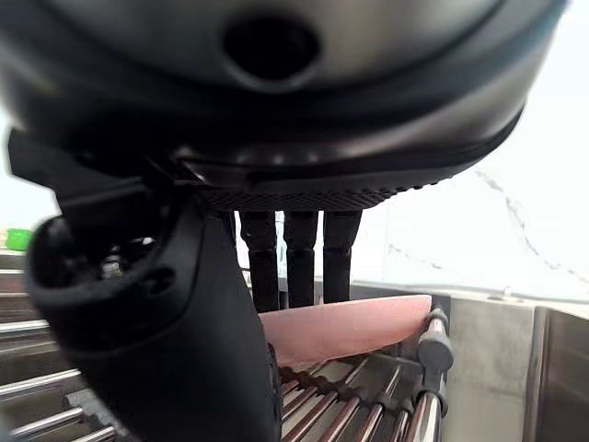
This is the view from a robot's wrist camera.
Which is at less depth: the spot at pixel (577, 247) or the spot at pixel (444, 160)?
Answer: The spot at pixel (444, 160)
Estimate the distance between the camera and the spot at pixel (450, 216).
Answer: 42.6 cm
i need the depth for the spot at pixel (336, 175)
Answer: 6.7 cm
How far from the camera would you say the spot at pixel (260, 372) is?
Answer: 7.0 cm
